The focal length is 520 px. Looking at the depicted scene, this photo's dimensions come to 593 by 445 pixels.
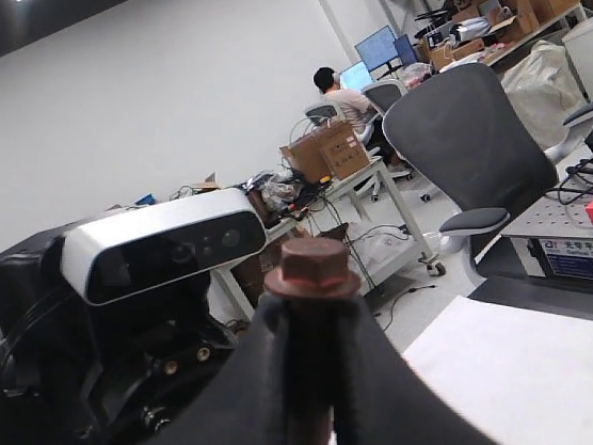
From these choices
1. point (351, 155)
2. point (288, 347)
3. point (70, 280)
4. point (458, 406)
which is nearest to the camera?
point (288, 347)

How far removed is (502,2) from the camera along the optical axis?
343.8cm

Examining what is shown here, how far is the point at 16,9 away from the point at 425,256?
282.5 centimetres

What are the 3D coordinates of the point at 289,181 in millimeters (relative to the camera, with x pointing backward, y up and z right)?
(-2302, 180, -31)

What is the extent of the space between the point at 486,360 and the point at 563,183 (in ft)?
1.38

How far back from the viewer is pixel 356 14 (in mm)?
3978

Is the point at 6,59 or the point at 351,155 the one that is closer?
the point at 351,155

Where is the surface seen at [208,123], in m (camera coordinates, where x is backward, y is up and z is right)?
(-3.574, 0.682, -0.604)

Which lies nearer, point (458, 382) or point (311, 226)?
point (458, 382)

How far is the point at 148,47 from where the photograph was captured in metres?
3.45

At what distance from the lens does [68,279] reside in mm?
210

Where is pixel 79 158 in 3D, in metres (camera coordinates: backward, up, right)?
(-3.316, 0.404, -1.360)

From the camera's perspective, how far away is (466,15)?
3638 millimetres

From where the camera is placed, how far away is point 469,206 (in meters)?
1.51

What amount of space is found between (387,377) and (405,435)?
1.3cm

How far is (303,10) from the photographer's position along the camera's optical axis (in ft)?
12.52

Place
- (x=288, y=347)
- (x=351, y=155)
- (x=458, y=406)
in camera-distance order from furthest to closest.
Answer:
(x=351, y=155) → (x=458, y=406) → (x=288, y=347)

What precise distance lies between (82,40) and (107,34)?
153 mm

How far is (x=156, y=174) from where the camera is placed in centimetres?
347.1

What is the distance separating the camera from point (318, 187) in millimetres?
2262

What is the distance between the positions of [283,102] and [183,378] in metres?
3.65

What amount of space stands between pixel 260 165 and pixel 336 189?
4.926ft
